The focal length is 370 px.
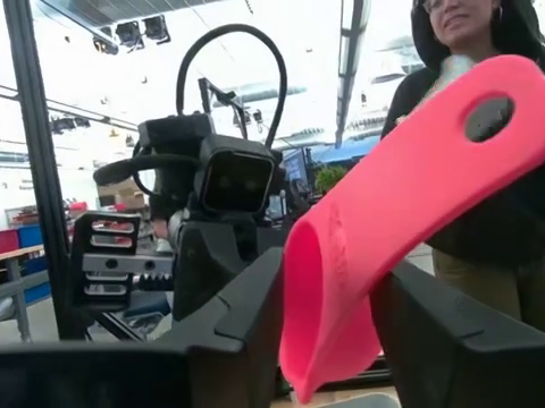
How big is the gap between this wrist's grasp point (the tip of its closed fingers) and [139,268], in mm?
159

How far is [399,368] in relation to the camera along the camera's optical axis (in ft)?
0.284

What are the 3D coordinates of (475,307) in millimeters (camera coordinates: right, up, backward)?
(38, -19, -66)

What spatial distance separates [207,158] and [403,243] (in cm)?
18.6

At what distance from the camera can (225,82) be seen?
4257 millimetres

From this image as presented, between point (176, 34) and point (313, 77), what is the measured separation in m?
1.650

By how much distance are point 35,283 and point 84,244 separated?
163.56 inches

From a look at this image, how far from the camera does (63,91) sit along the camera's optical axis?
3.894 m

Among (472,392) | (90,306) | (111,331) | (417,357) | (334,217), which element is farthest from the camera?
(111,331)

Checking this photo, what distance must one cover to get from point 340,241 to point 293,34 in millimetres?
4040

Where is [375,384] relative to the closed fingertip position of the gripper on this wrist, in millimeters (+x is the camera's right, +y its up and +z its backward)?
(154, -284, -497)

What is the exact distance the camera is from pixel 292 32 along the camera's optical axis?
372.6 centimetres

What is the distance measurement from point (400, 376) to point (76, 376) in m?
0.075

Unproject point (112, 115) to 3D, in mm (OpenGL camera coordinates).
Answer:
(-1782, 1001, -4246)

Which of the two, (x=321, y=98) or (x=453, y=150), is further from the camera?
(x=321, y=98)

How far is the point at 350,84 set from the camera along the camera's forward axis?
4.410m

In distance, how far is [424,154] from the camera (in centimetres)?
8.9

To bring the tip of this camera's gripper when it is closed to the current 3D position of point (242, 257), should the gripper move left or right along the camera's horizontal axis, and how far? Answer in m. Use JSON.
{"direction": "left", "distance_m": 0.037}

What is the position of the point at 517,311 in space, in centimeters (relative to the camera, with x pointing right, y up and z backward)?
(62.0, -27.2, -89.2)

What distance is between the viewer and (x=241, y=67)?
4318 mm

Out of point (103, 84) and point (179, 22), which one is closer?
point (179, 22)

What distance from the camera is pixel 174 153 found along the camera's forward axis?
0.291 metres

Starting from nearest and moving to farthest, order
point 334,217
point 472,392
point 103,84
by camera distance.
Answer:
point 472,392 → point 334,217 → point 103,84

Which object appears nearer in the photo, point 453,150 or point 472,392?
point 472,392

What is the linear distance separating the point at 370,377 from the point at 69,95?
14.166 feet

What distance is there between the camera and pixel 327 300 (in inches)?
4.02

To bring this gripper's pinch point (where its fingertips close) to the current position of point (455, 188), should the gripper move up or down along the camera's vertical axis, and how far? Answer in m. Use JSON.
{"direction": "up", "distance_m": 0.021}
